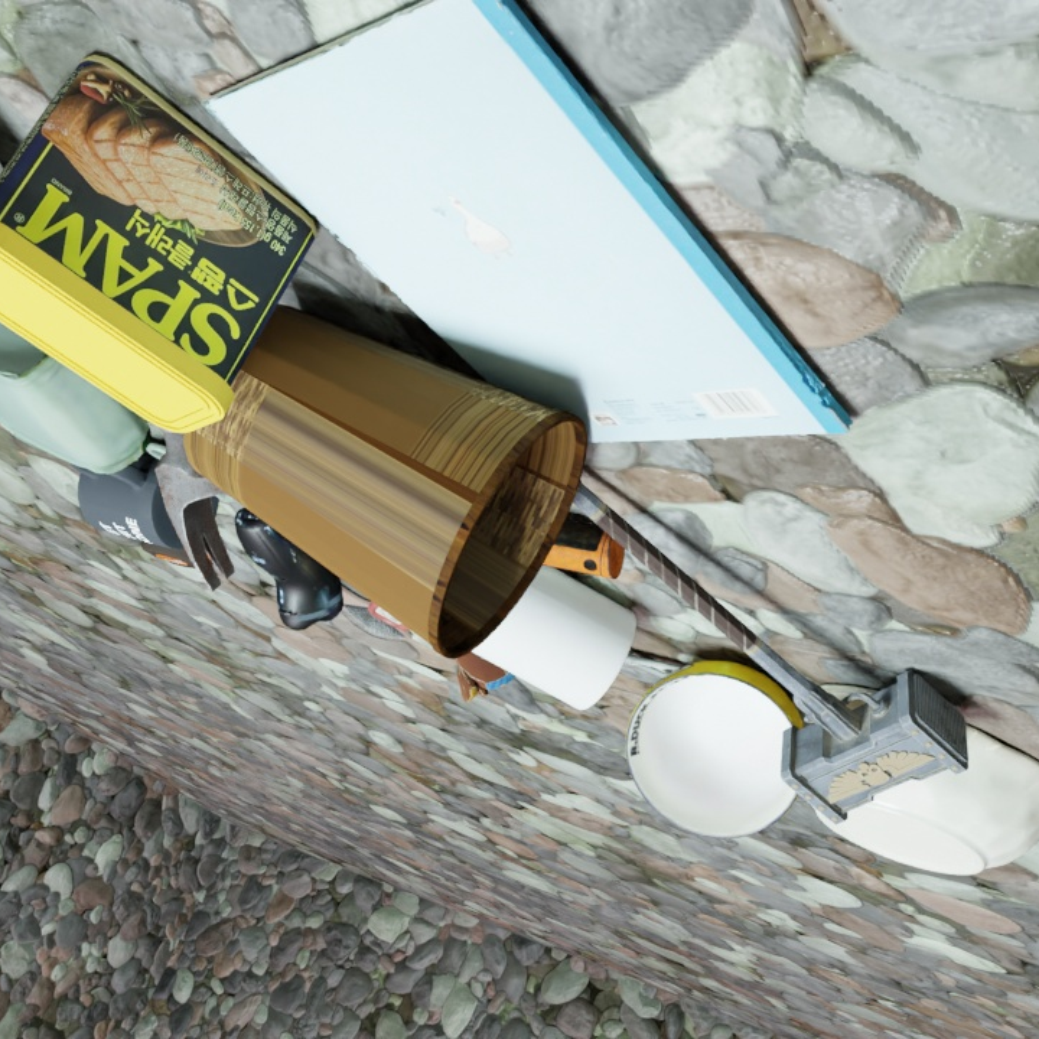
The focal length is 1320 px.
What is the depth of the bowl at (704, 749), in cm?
88.5
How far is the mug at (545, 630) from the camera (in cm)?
88.3
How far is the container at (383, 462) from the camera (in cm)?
66.6
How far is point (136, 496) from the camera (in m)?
0.939
